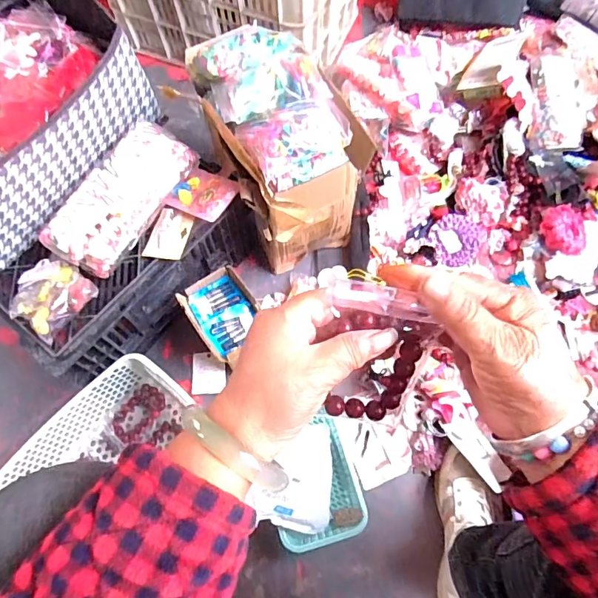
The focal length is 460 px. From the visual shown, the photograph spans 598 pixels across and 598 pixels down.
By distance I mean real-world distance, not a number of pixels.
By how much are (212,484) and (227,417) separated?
3.5cm

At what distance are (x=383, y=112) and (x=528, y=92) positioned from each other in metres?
0.30

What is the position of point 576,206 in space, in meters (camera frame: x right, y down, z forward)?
(0.519, -0.173, 0.857)

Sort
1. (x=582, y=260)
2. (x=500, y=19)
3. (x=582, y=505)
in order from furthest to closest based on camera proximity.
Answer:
(x=500, y=19)
(x=582, y=260)
(x=582, y=505)

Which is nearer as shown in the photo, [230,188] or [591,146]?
[230,188]

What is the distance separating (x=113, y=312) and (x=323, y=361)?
482mm

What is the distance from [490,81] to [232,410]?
901 mm

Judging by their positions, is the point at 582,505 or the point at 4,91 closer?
the point at 582,505

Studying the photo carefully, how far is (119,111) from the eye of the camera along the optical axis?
25.63 inches

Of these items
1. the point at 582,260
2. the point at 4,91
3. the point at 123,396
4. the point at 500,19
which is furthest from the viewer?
the point at 500,19

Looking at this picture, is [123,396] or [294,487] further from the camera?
[123,396]

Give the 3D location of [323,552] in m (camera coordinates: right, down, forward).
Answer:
(0.038, 0.384, 0.695)

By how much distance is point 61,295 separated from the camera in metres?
0.61

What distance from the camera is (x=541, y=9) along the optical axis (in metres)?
1.10

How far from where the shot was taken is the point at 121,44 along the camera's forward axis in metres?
0.60

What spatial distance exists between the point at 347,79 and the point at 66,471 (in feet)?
2.87

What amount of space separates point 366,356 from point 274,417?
0.06m

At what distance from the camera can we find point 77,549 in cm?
23.1

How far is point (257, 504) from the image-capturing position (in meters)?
0.60

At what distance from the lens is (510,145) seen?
883 mm

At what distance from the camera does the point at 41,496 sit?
302 millimetres

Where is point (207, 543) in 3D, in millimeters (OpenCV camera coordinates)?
(-46, 124, 233)

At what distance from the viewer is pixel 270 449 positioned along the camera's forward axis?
0.26 metres
